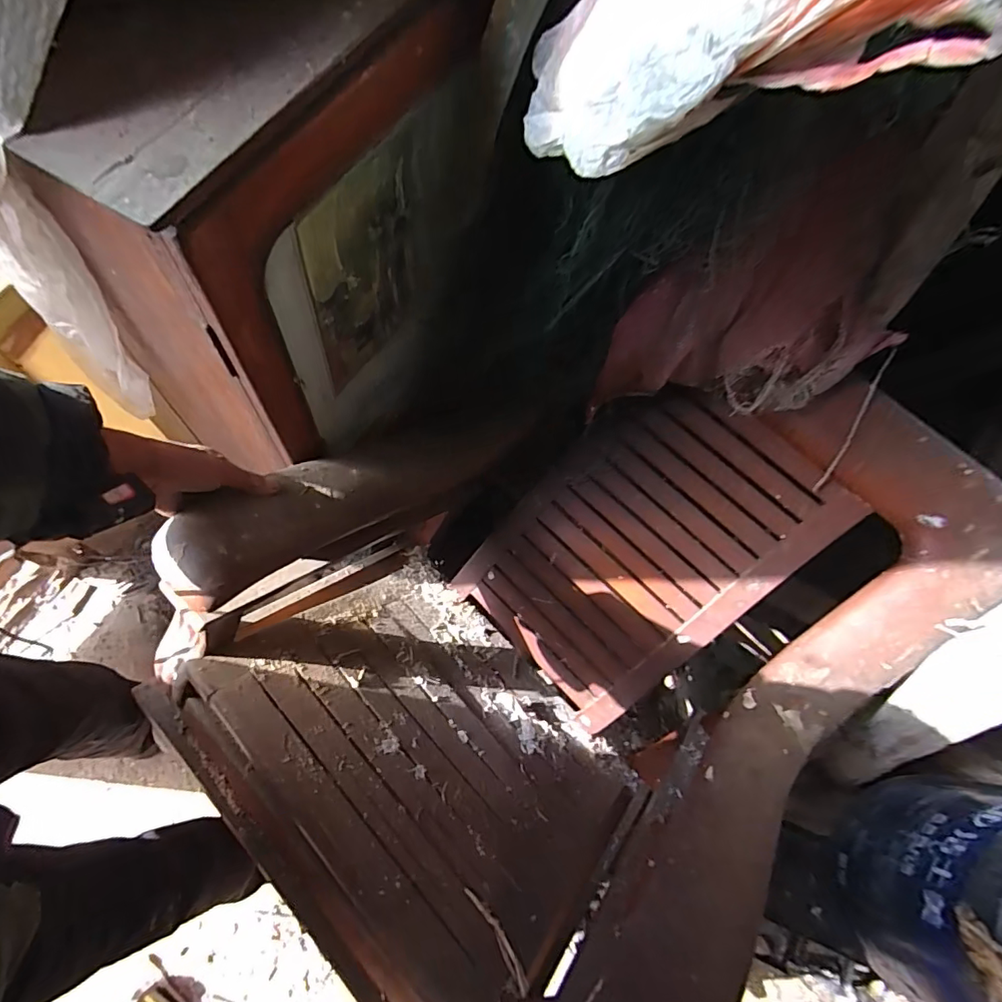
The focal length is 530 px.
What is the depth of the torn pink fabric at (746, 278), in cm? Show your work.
Opposite edges: (590, 410), (916, 162)
True size: about 45.6 cm
Apparent size = sqrt((916 - 590)^2 + (410 - 162)^2) = 410 px
Distance from the camera = focal length * true size / apparent size = 530 * 45.6 / 410 = 58.9 cm
